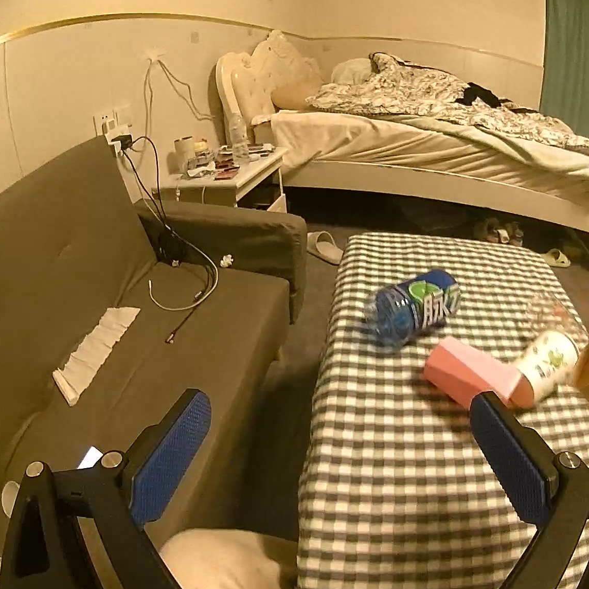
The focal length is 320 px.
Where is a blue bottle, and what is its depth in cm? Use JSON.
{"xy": [400, 311], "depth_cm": 34.4}
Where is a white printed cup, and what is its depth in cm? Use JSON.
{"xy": [546, 364], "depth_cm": 27.9}
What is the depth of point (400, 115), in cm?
123.2
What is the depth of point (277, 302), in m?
0.774
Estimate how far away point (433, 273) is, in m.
0.384
